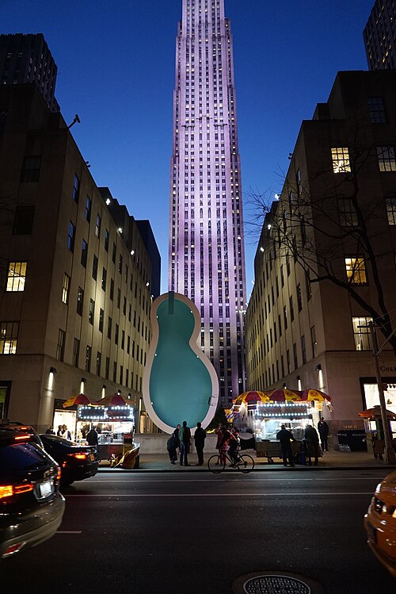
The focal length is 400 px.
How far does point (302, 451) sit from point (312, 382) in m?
13.6

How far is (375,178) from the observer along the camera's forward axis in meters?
31.9

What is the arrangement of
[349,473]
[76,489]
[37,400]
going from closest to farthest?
1. [76,489]
2. [349,473]
3. [37,400]

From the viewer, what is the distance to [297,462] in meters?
19.4

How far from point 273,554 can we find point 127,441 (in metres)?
16.1

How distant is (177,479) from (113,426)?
1314 centimetres

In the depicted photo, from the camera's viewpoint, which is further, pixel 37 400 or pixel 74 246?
pixel 74 246

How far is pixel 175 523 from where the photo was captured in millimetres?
7445

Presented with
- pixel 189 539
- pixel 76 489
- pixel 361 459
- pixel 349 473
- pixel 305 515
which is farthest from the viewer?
pixel 361 459

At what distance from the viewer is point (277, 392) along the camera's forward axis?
24.6m

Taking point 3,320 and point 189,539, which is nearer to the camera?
point 189,539

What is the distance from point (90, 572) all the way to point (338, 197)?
30094mm

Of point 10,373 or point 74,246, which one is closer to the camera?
point 10,373

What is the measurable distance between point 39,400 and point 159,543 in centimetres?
2209

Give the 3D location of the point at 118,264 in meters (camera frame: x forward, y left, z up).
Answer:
(49.25, 9.84, 4.01)

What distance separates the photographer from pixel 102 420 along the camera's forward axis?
25.7 metres

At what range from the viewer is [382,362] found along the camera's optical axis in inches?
1104

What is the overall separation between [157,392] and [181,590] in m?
20.8

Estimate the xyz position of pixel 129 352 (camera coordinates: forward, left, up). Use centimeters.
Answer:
(5497, 945, -765)

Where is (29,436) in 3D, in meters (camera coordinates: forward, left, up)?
(6.05, 2.55, -2.12)

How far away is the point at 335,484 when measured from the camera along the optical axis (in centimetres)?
1225

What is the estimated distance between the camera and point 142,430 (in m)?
58.4

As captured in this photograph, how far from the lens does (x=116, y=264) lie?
158ft
